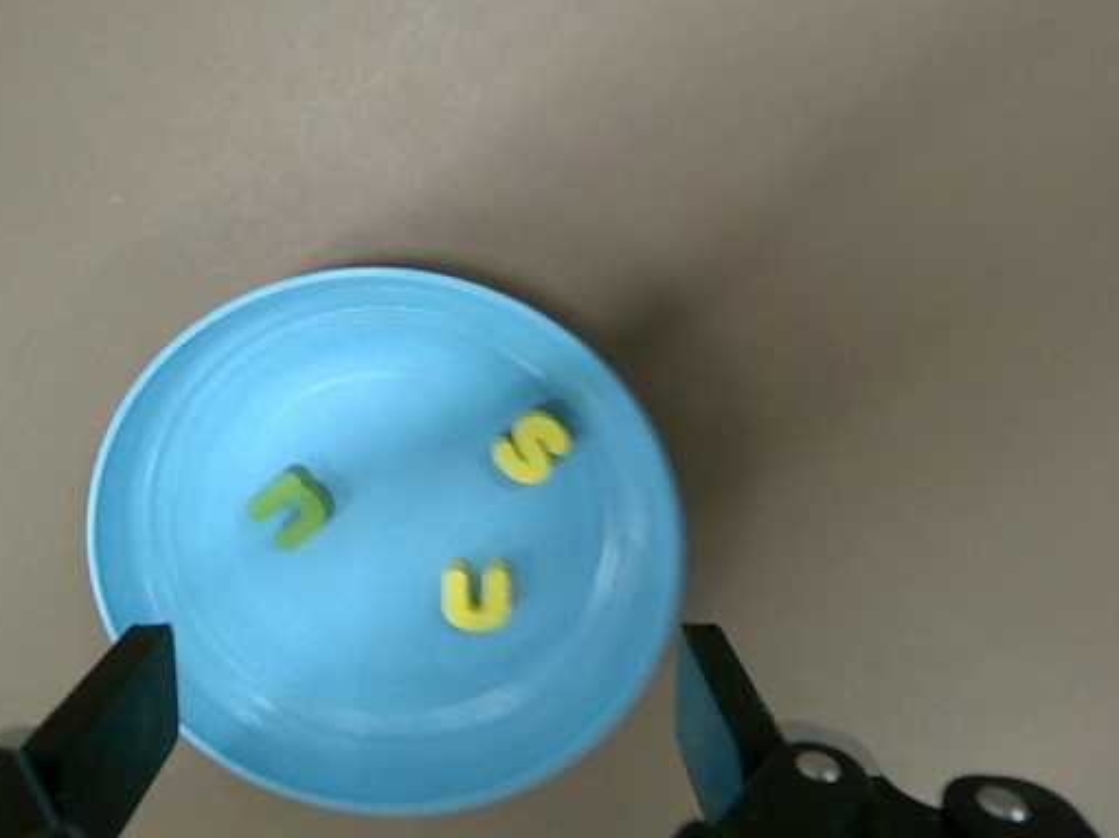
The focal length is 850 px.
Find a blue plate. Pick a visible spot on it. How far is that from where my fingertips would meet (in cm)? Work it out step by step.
Where the fingertips would meet: pixel (429, 642), depth ≈ 16.4 cm
Blue plate: pixel (194, 468), depth ≈ 29.4 cm
Forward = object depth − fingertip depth = 29.4 − 16.4 = 13.0 cm
Right of the fingertips ≈ -9.0 cm
Down from the fingertips ≈ -1.1 cm
Distance = √(forward² + right² + down²) = √(13.0² + (-9.0)² + (-1.1)²) = 15.8 cm
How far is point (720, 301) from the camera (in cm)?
28.7
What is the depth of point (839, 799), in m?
0.097
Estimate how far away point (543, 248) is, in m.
0.284
